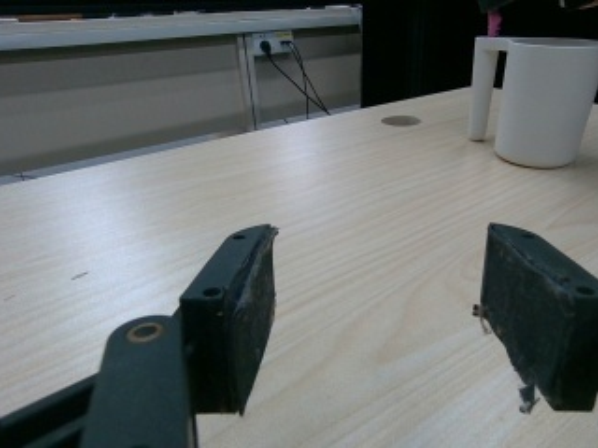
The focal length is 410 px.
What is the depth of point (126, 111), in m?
1.365
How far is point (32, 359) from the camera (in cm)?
17.4
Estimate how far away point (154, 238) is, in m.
0.262
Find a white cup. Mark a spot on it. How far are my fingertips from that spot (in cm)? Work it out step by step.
Where the fingertips would meet: at (381, 251), depth ≈ 11.4 cm
White cup: at (555, 64), depth ≈ 30.2 cm
Ahead = object depth - fingertip depth = 30.2 - 11.4 = 18.8 cm
Right of the fingertips ≈ 14.7 cm
Down from the fingertips ≈ -12.8 cm
Total distance = √(ahead² + right² + down²) = √(18.8² + 14.7² + (-12.8)²) = 27.1 cm
